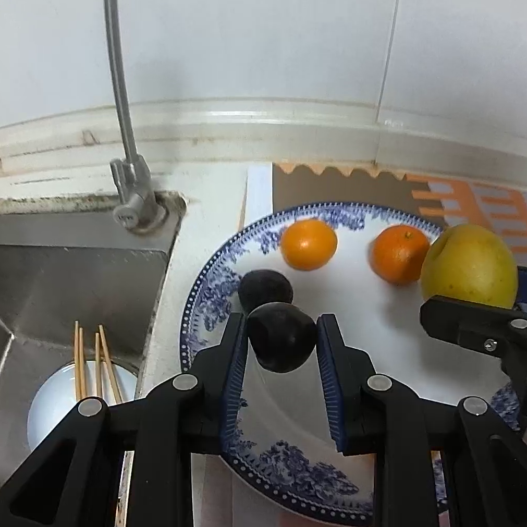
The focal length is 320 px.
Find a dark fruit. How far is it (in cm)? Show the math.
Pixel: (280, 333)
Edges: (270, 302), (297, 367)
Apparent size = √((297 − 270)² + (367 − 302)²) = 70 px
Actual size ≈ 2.6 cm
Distance = focal length × actual size / apparent size = 320 × 2.6 / 70 = 11.9 cm
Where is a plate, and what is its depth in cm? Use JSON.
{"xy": [283, 451], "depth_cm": 11.9}
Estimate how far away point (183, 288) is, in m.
0.196
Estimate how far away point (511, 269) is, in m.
0.117
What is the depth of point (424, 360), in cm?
15.9
